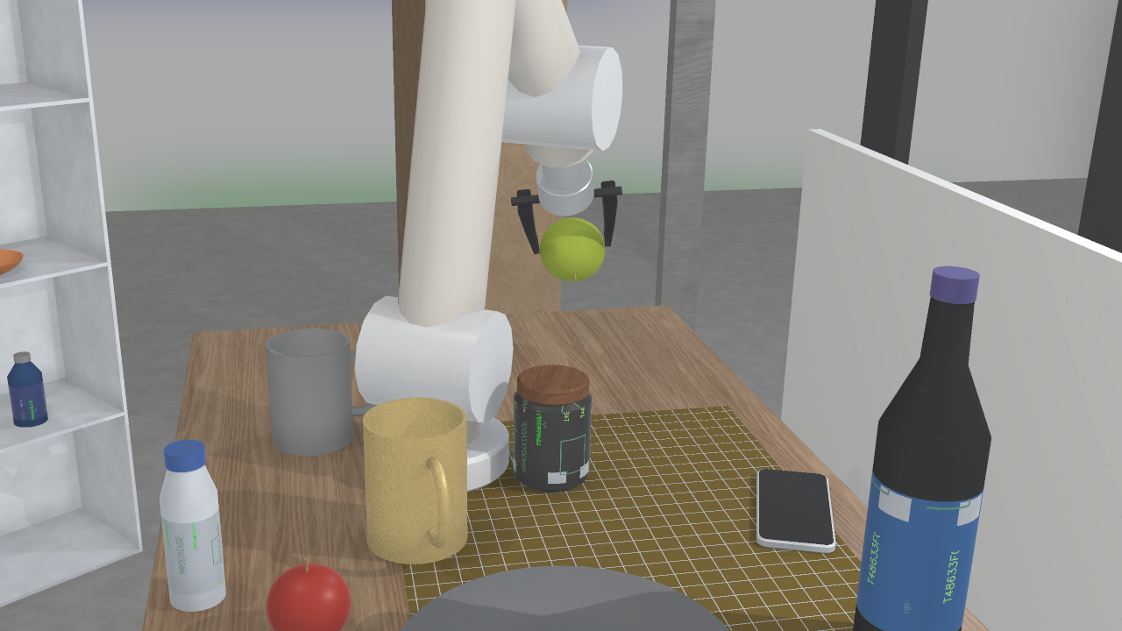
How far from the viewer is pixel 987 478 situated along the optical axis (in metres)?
1.240

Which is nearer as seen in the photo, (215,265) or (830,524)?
(830,524)

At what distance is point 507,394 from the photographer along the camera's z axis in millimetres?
1328

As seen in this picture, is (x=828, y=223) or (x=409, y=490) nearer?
(x=409, y=490)

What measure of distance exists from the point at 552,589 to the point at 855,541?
0.288m

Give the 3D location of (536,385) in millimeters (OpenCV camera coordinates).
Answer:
(-22, 65, 1084)

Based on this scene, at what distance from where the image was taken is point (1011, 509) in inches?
47.26

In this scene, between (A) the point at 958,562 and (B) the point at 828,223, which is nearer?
(A) the point at 958,562

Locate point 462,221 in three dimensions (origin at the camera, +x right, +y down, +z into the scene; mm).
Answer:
(-91, -87, 1072)

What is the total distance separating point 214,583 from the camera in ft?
2.995

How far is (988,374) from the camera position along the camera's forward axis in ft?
4.028

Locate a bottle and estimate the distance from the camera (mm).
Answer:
[191, 528], 888 mm

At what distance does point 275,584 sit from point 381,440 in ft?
0.483

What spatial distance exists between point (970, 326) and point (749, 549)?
1.073 feet

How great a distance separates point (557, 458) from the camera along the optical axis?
1091 millimetres

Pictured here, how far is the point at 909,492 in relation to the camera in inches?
31.37

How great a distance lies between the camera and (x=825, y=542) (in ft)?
3.328

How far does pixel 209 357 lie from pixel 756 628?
797mm
